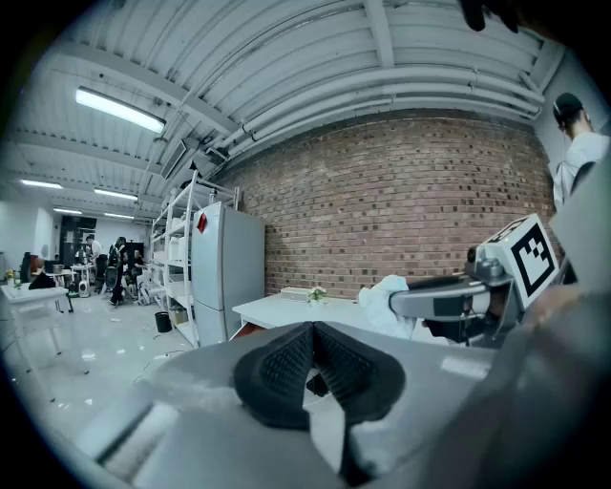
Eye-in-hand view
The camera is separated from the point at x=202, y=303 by 1016 mm.
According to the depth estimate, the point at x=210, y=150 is 1526 mm from the camera.
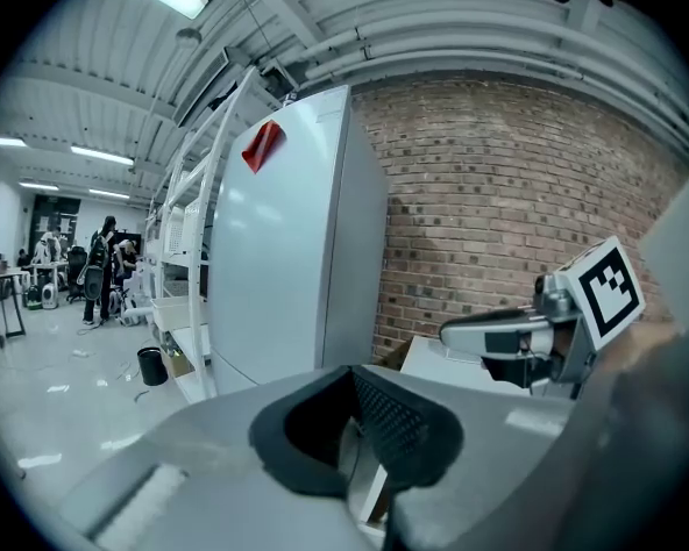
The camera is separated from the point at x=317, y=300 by 344 mm.
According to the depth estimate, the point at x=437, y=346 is 662 mm from the camera.
